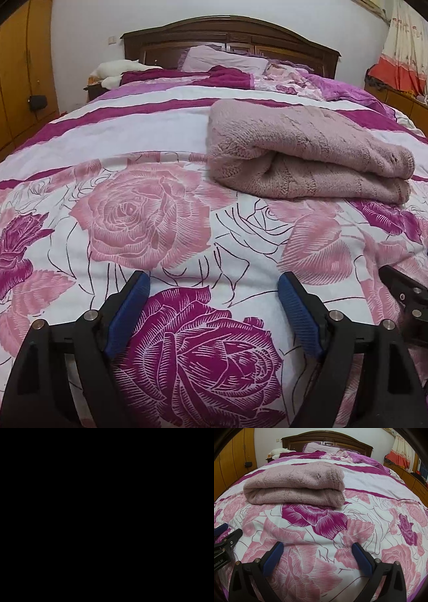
For the dusty-pink knitted sweater located at (x=295, y=485) and the point at (x=362, y=459), whose distance to the camera is larger?
(a) the point at (x=362, y=459)
(b) the dusty-pink knitted sweater located at (x=295, y=485)
Answer: (a) the point at (x=362, y=459)
At what distance from the camera does the rose-patterned bedspread located at (x=315, y=519) appear?
(a) 11.5 cm
(b) 6.5 cm
Answer: (a) 11.5 cm
What distance separates the point at (x=325, y=517) from the camera?
(a) 22.3 cm
(b) 11.7 cm
Answer: (b) 11.7 cm
Say whether the point at (x=291, y=553) sits closer to the lens than the point at (x=254, y=479) does.
(a) Yes
(b) No
Answer: (a) Yes
Let me know the depth of the point at (x=312, y=457).
(a) 55.2 cm
(b) 37.5 cm
Answer: (a) 55.2 cm
How far from the camera would you say the point at (x=369, y=516) is?
(a) 11.7 cm
(b) 7.0 cm
(c) 4.2 cm
Answer: (a) 11.7 cm
Give me the depth of the point at (x=324, y=506).
(a) 21.0 cm
(b) 13.5 cm
Answer: (b) 13.5 cm
